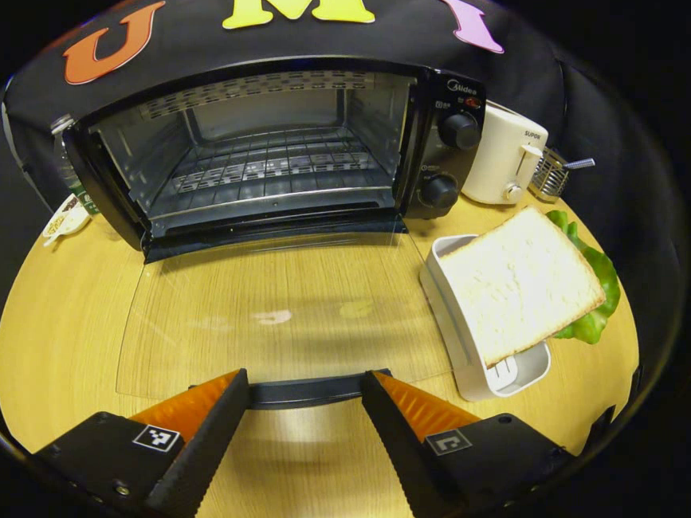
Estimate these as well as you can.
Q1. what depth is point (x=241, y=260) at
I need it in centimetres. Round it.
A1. From the viewpoint of this photo, point (x=241, y=260) is 24 centimetres away.

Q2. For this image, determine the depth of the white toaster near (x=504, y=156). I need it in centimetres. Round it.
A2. From where the picture was taken, the white toaster near (x=504, y=156) is about 23 centimetres away.

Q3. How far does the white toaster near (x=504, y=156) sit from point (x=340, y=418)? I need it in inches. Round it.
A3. The distance from point (x=340, y=418) to the white toaster near (x=504, y=156) is 13 inches.

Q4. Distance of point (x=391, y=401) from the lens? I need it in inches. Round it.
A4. Point (x=391, y=401) has a depth from the camera of 4 inches.

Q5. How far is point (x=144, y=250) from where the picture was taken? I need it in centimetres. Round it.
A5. Looking through the camera, point (x=144, y=250) is about 20 centimetres away.

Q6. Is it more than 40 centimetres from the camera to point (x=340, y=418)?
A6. Nope

